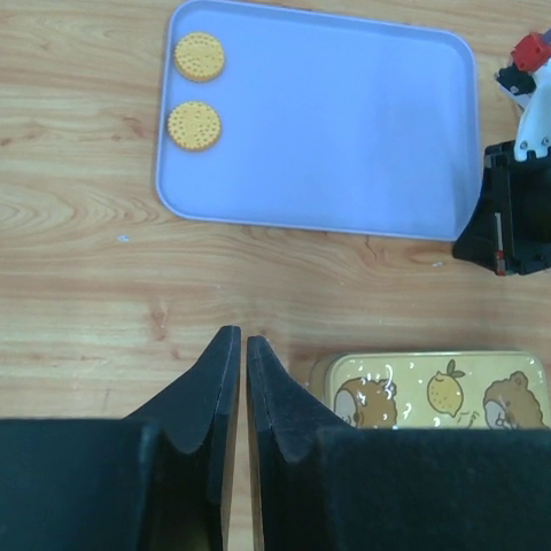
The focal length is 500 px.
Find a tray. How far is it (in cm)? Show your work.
Pixel: (344, 154)
Opposite edges: (162, 106), (478, 134)
Apparent span = sqrt((478 - 162)**2 + (134 - 106)**2) = 317 px
Actual span ~ 31.5 cm
Depth = focal length * actual span / apparent span = 500 * 31.5 / 317 = 49.7 cm
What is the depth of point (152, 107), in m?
0.458
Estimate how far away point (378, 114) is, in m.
0.484
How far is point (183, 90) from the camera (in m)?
0.461
